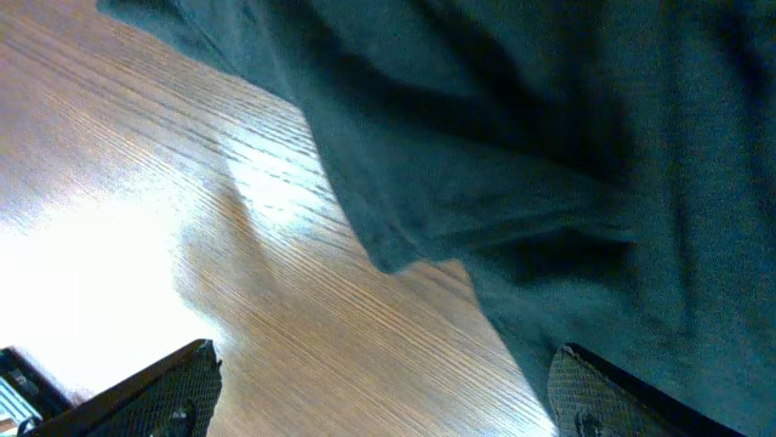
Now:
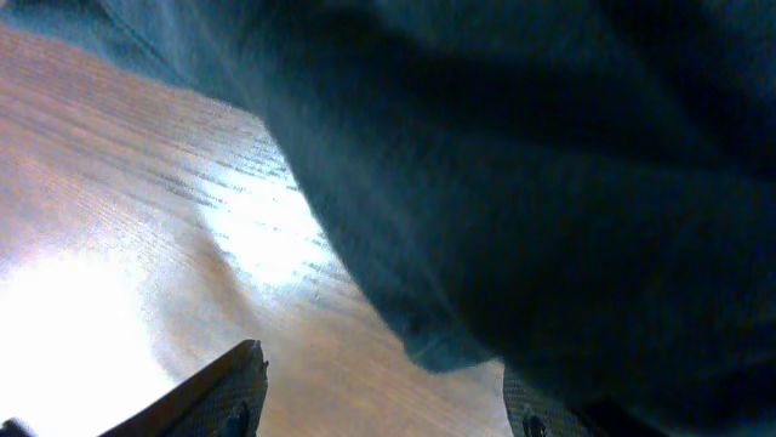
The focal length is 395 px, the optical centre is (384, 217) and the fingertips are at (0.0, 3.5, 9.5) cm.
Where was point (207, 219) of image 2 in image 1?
[233, 170]
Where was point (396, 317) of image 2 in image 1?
[365, 233]
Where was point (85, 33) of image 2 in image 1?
[162, 27]
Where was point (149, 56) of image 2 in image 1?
[210, 50]
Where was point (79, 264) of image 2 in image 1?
[113, 202]
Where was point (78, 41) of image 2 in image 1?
[153, 32]
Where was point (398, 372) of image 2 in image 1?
[380, 300]
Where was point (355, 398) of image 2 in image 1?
[357, 323]
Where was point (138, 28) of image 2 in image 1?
[205, 30]
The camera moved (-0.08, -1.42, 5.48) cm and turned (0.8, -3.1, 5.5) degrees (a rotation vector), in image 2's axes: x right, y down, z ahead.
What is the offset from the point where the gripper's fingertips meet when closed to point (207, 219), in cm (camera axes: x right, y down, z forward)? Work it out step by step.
Match in image 1: (233, 170)
Lens distortion: small
Corrected for the turn = (233, 170) rotated by (-0.8, 3.1, -5.5) degrees = (254, 190)
Parallax in x = 254 - 207 = 47 px
Pixels from centre = 254 - 384 = -130 px
Depth = (focal length · move right - pixels from centre · move ahead) / parallax = (395 · (-0.08) - (-130) · 5.48) / 47 = (-31.6 - (-712.4)) / 47 = 680.8 / 47 = 14.5 cm
Right of the camera = (x - centre x) · depth / focal length = (207 - 384) · 14.5 / 395 = -6.5 cm
Down from the camera = (y - centre y) · depth / focal length = (219 - 217) · 14.5 / 395 = 0.1 cm
From the fingertips = (right, down, depth) - fingertips = (-6.5, 0.1, 14.5) - (0.0, 3.5, 9.5) = (-6.5, -3.4, 5.0) cm
Between the fingers? no
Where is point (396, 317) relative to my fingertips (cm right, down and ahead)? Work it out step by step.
Match in image 1: (365, 233)
Lens distortion: small
Corrected for the turn = (365, 233) rotated by (-0.8, 3.1, -5.5) degrees = (388, 239)
Parallax in y = 239 - 317 = -78 px
Pixels from centre = 239 - 217 = 22 px
Depth = (focal length · move down - pixels from centre · move ahead) / parallax = (395 · (-1.42) - 22 · 5.48) / (-78) = (-560.9 - 120.56) / (-78) = -681.46 / (-78) = 8.7 cm
Right of the camera = (x - centre x) · depth / focal length = (396 - 384) · 8.7 / 395 = 0.3 cm
Down from the camera = (y - centre y) · depth / focal length = (317 - 217) · 8.7 / 395 = 2.2 cm
From the fingertips = (right, down, depth) - fingertips = (0.3, 2.2, 8.7) - (0.0, 3.5, 9.5) = (0.3, -1.3, -0.8) cm
Between the fingers? maybe
